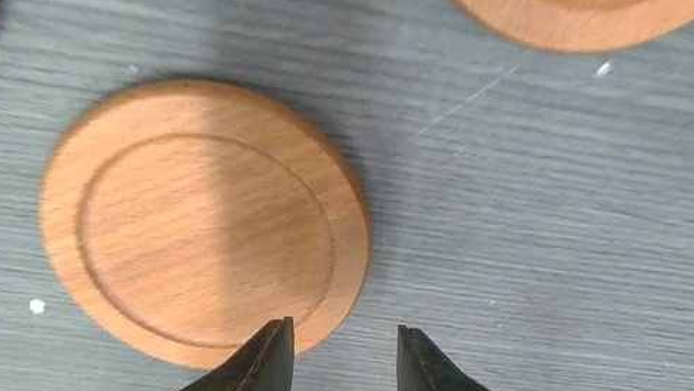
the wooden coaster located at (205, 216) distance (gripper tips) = 49 millimetres
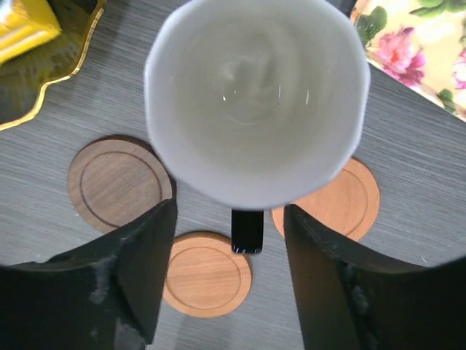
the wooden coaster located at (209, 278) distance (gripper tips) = 138 millimetres
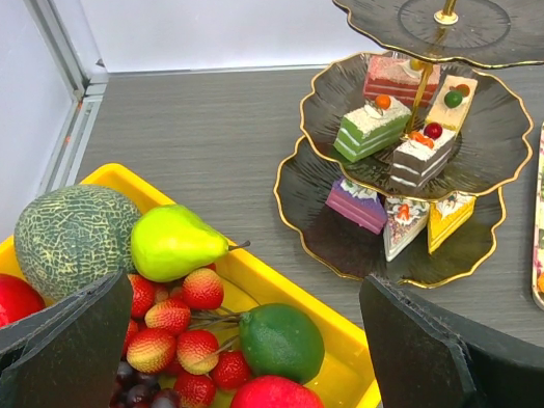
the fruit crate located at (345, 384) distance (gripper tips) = 265 millimetres
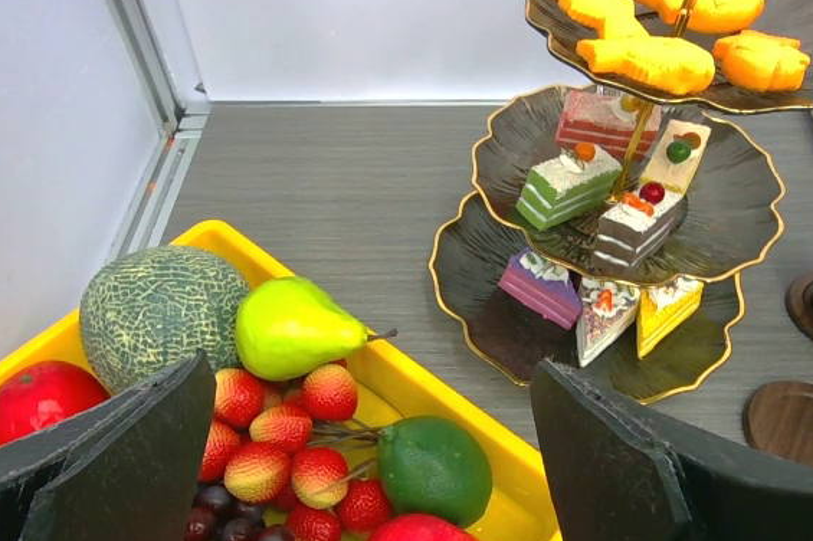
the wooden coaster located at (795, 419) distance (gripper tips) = 406 millimetres
